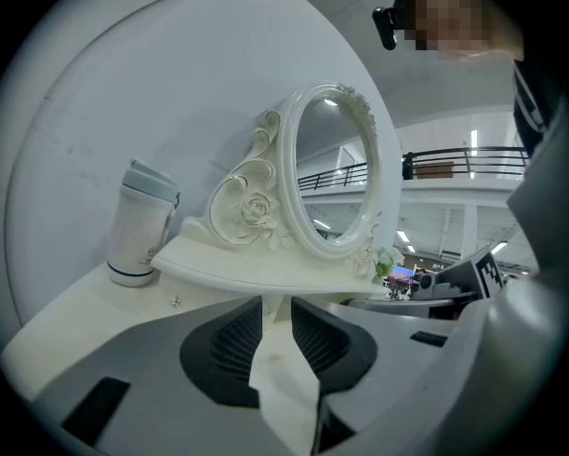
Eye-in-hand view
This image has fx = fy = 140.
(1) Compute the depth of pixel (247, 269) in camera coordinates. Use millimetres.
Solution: 204
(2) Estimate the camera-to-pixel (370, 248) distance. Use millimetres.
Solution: 580
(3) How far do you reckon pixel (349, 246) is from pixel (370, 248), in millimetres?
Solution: 203
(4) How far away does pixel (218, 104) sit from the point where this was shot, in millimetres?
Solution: 256
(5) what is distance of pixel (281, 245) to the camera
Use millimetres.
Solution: 333
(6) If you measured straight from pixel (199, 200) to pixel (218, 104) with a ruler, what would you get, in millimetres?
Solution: 247
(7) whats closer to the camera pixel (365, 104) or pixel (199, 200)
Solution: pixel (199, 200)
